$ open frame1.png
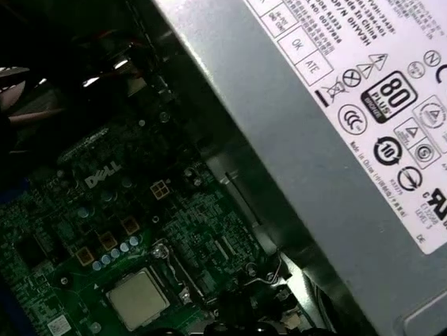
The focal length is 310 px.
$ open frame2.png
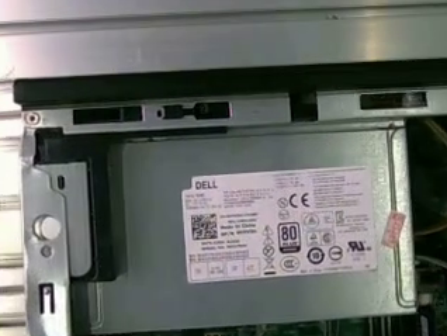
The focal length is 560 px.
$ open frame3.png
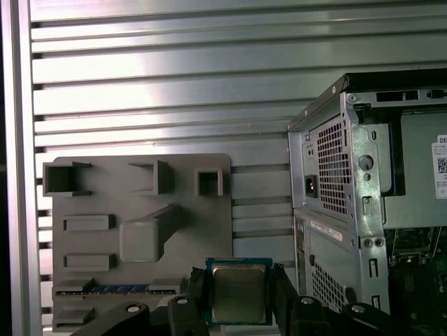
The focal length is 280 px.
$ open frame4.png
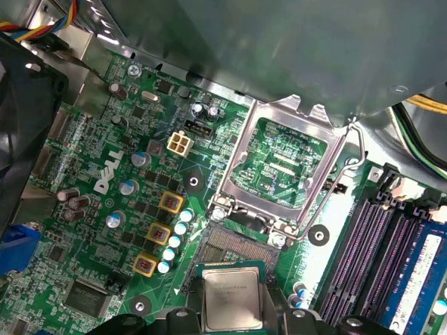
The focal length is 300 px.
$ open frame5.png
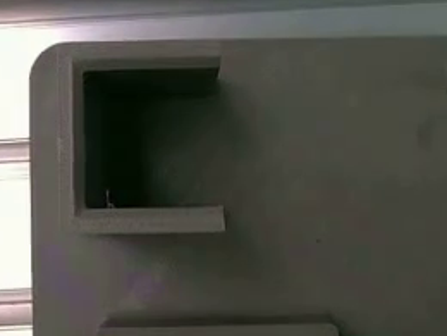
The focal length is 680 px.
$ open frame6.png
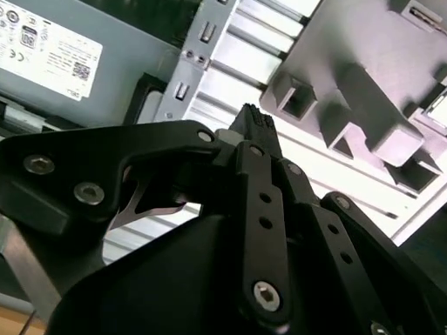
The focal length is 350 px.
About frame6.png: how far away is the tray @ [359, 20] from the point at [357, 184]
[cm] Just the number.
20.2
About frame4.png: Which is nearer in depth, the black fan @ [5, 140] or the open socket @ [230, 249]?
black fan
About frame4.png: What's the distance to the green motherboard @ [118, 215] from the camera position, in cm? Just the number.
16.5
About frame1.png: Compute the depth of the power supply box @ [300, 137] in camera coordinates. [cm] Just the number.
7.6
